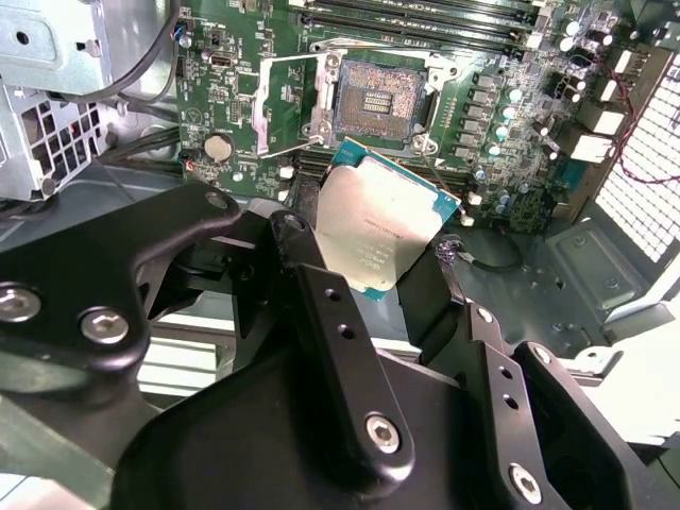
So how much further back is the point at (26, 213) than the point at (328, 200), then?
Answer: 13.5 centimeters
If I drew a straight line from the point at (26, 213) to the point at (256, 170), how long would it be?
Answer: 15.7 centimeters
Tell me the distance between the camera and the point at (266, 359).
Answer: 7.8 centimeters
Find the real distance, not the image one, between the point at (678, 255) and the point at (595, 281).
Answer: 5.2 centimeters
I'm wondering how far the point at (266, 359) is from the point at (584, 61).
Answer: 29.9 centimeters
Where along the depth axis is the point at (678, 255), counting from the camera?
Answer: 21.1 centimeters
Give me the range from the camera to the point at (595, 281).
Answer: 25.9 centimeters
